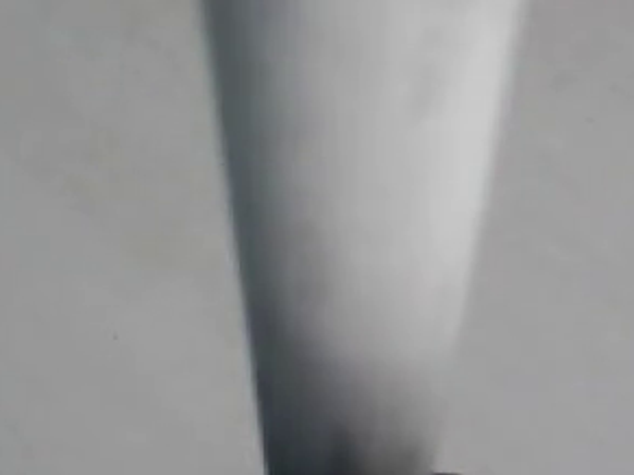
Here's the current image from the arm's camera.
Prompt: what depth is point (66, 131) at
Answer in cm. Round it.
Response: 36

Prompt: If I'm looking through this camera, how far away is point (630, 264) (cm)? Round it.
Response: 34

Prompt: Estimate the distance between the camera and point (171, 225). Answer in cm. Round it.
Response: 36

